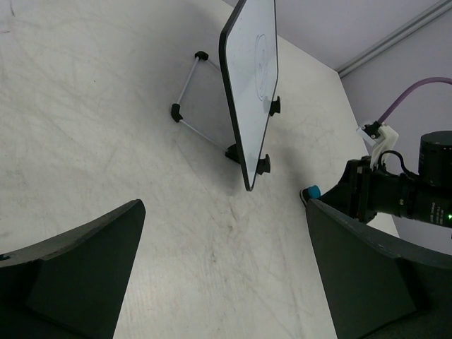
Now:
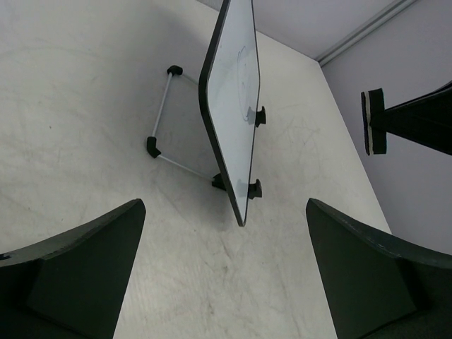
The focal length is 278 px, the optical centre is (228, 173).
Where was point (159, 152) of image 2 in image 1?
[182, 118]
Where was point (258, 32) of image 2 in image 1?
[281, 37]
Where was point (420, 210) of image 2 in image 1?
hidden
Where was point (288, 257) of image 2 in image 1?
[291, 234]
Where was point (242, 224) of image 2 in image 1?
[249, 188]
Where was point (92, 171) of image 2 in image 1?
[124, 121]
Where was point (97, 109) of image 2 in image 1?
[133, 75]
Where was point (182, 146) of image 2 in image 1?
[202, 118]
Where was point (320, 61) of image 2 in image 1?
[340, 72]
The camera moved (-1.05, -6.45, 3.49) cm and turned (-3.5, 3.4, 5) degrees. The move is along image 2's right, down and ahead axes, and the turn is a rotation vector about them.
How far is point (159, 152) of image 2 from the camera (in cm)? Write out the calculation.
Match in image 1: (182, 118)
Lens distortion: small
Corrected for the turn = (182, 118) rotated by (3.5, -3.4, -5) degrees = (159, 104)
Disparity in y = 104 − 152 = -48 px
Pixels from centre = 104 − 173 = -69 px
Depth = (focal length × move down − pixels from centre × move ahead) / disparity = (278 × (-6.45) − (-69) × 3.49) / (-48) = (-1793.1 − (-240.81)) / (-48) = -1552.29 / (-48) = 32.3 cm
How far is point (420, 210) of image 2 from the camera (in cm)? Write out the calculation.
Match in image 1: hidden, so can't triangulate
Depth by eye ≈ 73.6 cm
